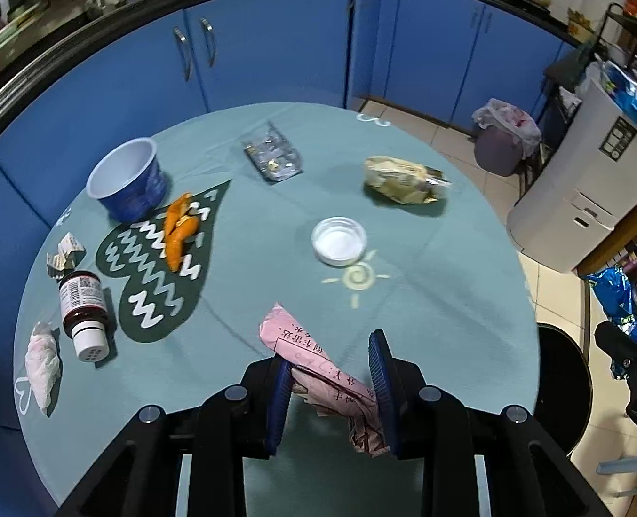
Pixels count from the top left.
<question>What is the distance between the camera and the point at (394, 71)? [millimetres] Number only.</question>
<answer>1210</answer>
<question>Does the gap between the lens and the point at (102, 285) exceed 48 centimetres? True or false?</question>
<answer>false</answer>
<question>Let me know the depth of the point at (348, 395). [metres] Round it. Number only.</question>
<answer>0.10</answer>
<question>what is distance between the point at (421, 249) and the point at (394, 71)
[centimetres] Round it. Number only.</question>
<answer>139</answer>
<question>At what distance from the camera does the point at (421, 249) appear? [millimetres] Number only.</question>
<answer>226</answer>
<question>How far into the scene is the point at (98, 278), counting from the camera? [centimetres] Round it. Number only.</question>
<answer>20</answer>
